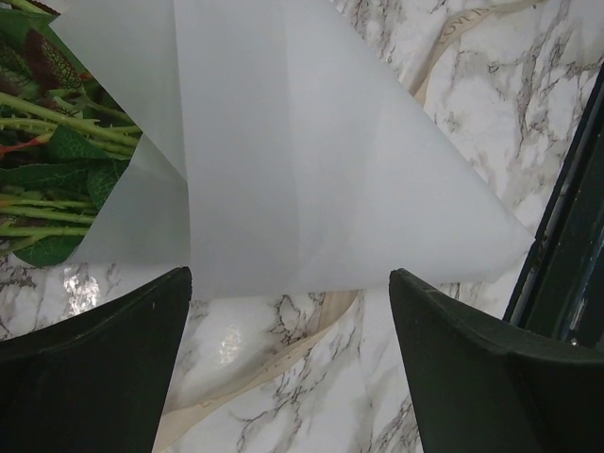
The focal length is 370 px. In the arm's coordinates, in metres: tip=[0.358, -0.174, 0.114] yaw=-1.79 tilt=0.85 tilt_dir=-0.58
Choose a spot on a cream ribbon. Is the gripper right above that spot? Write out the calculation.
Cream ribbon: pixel (176, 422)
Going straight down, the gripper lands at: (264, 262)
Gap right in the picture ≈ -0.044 m
Gap up in the picture ≈ -0.112 m
Picture right, in the arm's axes = (cos(yaw), sin(yaw)) = (cos(-1.79), sin(-1.79)) = (-0.217, -0.976)
Picture up, in the arm's axes = (-sin(yaw), cos(yaw)) = (0.976, -0.217)
Move = gap right × picture right + gap up × picture up = -0.044 × (-0.217, -0.976) + (-0.112) × (0.976, -0.217) = (-0.100, 0.067) m
Target = tip + move = (0.358, -0.174) + (-0.100, 0.067) = (0.258, -0.107) m
Length of the move = √((-0.100)² + 0.067²) = 0.120 m
Lined up (within 0.02 m)? 0.120 ≥ 0.02, so no
